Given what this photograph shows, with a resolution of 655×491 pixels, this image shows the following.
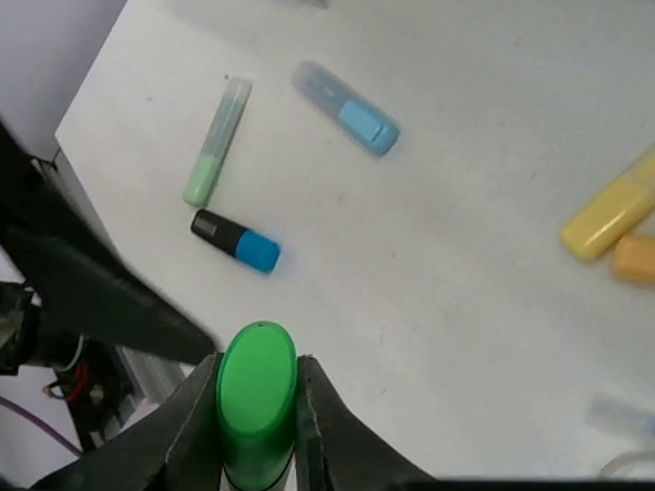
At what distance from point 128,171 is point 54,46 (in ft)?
0.760

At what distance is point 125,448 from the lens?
8.3cm

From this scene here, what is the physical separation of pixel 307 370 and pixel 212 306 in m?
0.384

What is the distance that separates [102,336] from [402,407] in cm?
21.5

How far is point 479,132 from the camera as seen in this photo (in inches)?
15.33

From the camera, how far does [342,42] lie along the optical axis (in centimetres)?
48.4

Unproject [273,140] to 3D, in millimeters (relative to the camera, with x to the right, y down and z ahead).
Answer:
(-45, -86, 505)

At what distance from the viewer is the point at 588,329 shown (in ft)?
1.046

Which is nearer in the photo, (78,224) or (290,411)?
(290,411)

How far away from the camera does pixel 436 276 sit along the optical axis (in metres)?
0.381

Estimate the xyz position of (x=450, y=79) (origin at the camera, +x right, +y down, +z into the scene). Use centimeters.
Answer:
(8.0, -10.9, 41.3)

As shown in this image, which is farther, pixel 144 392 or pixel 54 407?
pixel 54 407

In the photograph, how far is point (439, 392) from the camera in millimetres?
359

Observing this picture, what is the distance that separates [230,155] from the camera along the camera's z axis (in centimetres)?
53.4

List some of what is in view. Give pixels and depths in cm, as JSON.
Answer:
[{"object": "green-capped marker", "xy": [256, 385], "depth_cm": 11.9}]

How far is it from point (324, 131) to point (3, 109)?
0.497 metres

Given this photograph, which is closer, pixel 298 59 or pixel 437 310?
pixel 437 310

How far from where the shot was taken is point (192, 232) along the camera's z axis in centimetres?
52.7
